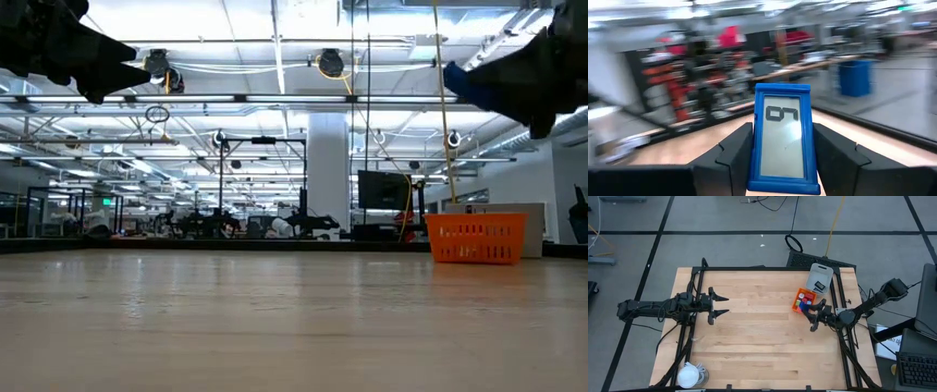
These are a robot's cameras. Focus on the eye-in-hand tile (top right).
How far does the camera sit from the pale screen at (782, 138)?
A: 3.9 inches B: 1.8 inches C: 18.5 inches D: 8.5 inches

A

How wide is the pale screen at (782, 138) where the fingers would close on it?

0.8 inches

What would a ruler say the pale screen at (782, 138) is, lengthwise?
A: 1.8 inches B: 1.2 inches

A

